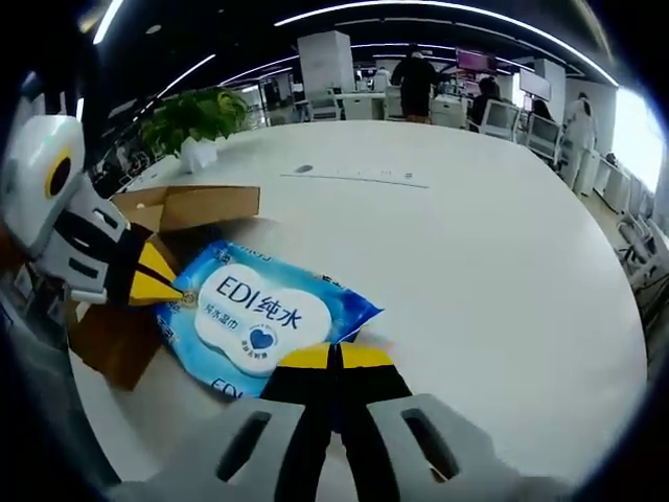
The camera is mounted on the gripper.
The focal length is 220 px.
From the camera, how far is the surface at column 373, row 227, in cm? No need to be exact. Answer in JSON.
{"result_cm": 27}
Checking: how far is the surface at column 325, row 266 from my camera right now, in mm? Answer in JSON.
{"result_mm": 226}
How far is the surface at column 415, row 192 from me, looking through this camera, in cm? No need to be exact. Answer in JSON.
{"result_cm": 32}
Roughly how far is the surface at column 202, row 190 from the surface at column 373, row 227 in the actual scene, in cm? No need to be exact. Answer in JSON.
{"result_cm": 20}
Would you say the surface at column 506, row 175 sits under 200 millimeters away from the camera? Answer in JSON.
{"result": false}
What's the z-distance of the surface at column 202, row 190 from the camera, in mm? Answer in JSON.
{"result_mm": 190}
